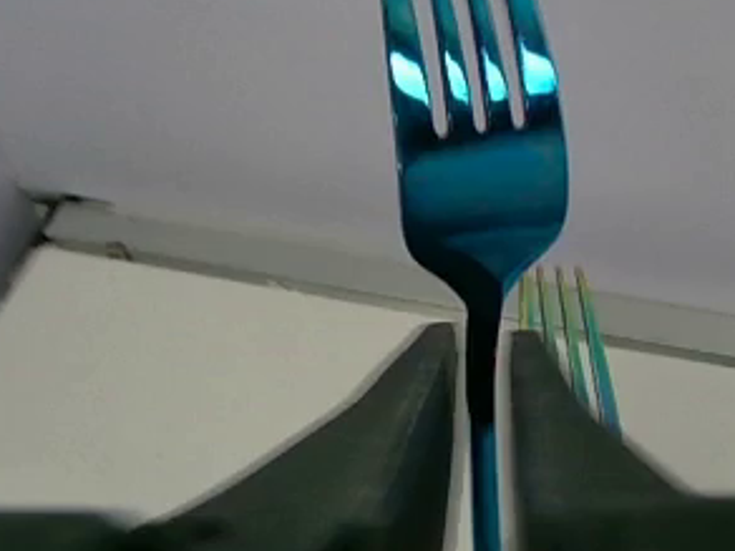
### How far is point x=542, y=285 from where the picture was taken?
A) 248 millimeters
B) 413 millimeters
B

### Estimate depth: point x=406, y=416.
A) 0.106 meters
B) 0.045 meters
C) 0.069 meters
A

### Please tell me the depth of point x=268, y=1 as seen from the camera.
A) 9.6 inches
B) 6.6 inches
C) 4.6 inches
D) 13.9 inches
D

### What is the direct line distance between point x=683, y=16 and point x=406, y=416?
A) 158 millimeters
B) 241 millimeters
B

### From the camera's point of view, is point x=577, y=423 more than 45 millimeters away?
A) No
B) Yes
B

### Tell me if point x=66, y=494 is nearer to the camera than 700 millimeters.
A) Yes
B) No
A

